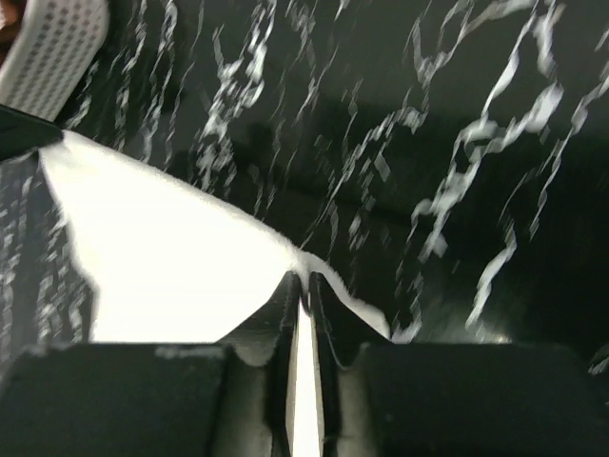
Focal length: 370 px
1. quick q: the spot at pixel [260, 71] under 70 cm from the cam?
Yep.
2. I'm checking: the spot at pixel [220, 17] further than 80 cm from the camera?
Nope.
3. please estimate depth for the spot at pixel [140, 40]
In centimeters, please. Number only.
40.9
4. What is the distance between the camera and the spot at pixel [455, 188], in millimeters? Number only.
228
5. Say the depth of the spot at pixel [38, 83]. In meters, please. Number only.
0.431
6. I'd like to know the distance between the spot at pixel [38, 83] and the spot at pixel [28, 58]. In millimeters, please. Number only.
41
